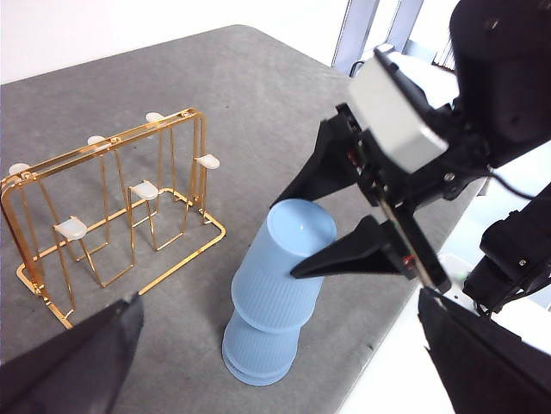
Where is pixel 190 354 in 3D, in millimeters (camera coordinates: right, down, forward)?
(-102, 165, 439)

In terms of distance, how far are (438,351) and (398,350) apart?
42.5 centimetres

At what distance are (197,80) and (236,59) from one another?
0.155 meters

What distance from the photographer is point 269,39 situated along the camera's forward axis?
3.641ft

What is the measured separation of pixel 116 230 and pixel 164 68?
482 mm

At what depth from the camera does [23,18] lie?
695 mm

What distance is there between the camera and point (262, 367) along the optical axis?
0.406 metres

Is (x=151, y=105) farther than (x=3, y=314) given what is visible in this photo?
Yes

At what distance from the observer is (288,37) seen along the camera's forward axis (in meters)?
1.443

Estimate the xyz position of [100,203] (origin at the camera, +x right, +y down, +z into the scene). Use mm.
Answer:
(-264, -5, 570)

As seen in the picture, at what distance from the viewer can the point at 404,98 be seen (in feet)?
0.749

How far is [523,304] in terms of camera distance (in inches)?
23.04

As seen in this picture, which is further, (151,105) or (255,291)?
(151,105)

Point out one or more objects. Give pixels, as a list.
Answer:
- gold wire cup holder [113,216]

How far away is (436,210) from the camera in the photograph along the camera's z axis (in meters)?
0.709

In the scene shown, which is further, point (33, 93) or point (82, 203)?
point (33, 93)

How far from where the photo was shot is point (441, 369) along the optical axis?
108 millimetres

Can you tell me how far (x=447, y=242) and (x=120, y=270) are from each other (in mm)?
506
